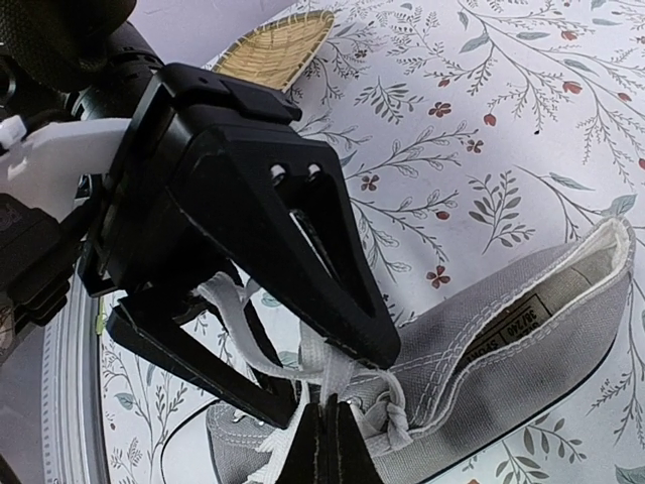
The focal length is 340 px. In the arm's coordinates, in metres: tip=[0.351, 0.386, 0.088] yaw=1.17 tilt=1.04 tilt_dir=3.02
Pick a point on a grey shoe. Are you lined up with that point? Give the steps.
Grey shoe: at (502, 350)
Spot straight below the gripper: (395, 415)
Error right in the picture ≈ 0.054 m
Error up in the picture ≈ 0.019 m
Picture right, in the arm's axes = (cos(yaw), sin(yaw)) = (cos(1.17), sin(1.17)) = (0.390, 0.921)
Picture up, in the arm's axes = (-sin(yaw), cos(yaw)) = (-0.921, 0.390)
Move = error right × picture right + error up × picture up = 0.054 × (0.390, 0.921) + 0.019 × (-0.921, 0.390) = (0.004, 0.057) m
Target = tip + move = (0.351, 0.386) + (0.004, 0.057) = (0.355, 0.443) m
Length of the move = √(0.004² + 0.057²) = 0.057 m
Lined up (within 0.02 m)? 0.057 ≥ 0.02, so no
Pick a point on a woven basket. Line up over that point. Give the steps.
Woven basket: at (269, 57)
Spot straight below the gripper: (395, 415)
Error right in the picture ≈ -0.097 m
Error up in the picture ≈ 0.376 m
Picture right, in the arm's axes = (cos(yaw), sin(yaw)) = (cos(1.17), sin(1.17)) = (0.390, 0.921)
Picture up, in the arm's axes = (-sin(yaw), cos(yaw)) = (-0.921, 0.390)
Move = error right × picture right + error up × picture up = -0.097 × (0.390, 0.921) + 0.376 × (-0.921, 0.390) = (-0.384, 0.057) m
Target = tip + move = (0.351, 0.386) + (-0.384, 0.057) = (-0.033, 0.443) m
Length of the move = √((-0.384)² + 0.057²) = 0.388 m
Lined up before moving (within 0.02 m)? 0.388 ≥ 0.02, so no
